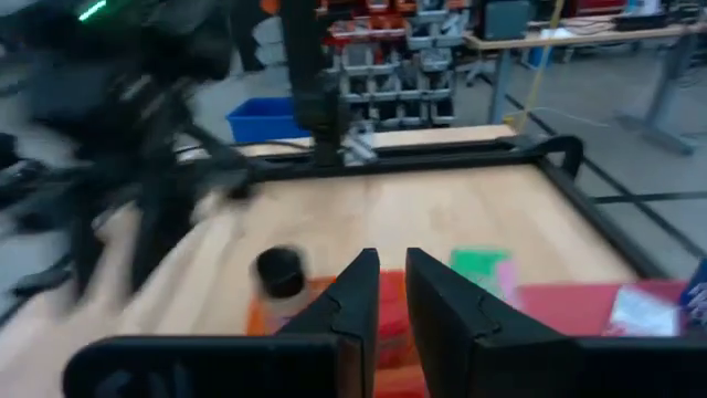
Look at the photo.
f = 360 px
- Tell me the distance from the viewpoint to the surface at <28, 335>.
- 39.2 centimetres.
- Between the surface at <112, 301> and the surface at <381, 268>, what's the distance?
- 32.7 centimetres.
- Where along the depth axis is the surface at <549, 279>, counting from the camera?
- 40.4 centimetres.
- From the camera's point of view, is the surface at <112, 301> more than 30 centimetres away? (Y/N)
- Y.
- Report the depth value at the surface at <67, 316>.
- 40.9 centimetres.
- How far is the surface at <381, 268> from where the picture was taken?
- 44.3 centimetres.
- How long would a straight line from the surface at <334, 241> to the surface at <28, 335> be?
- 35.9 centimetres.
